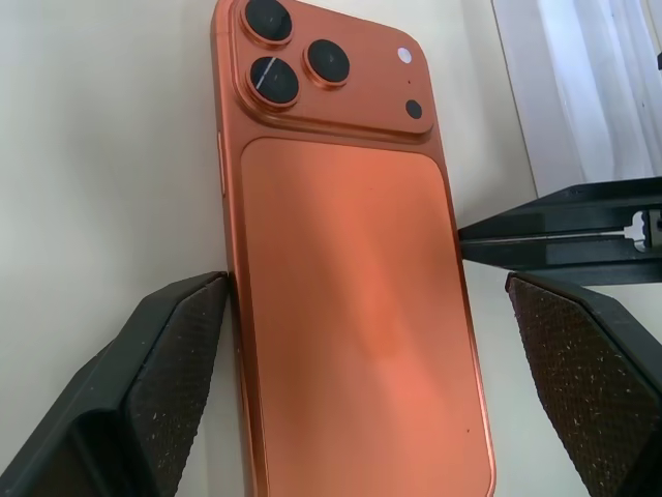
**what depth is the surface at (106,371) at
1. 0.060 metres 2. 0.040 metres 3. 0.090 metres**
1

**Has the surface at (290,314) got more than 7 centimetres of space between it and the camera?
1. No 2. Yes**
2

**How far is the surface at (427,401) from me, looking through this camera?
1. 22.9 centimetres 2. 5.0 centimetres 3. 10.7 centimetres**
3

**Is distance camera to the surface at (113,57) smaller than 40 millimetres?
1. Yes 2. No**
2

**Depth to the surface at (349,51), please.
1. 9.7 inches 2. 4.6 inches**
2

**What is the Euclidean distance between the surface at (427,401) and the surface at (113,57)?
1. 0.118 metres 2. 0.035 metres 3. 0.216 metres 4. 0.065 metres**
1

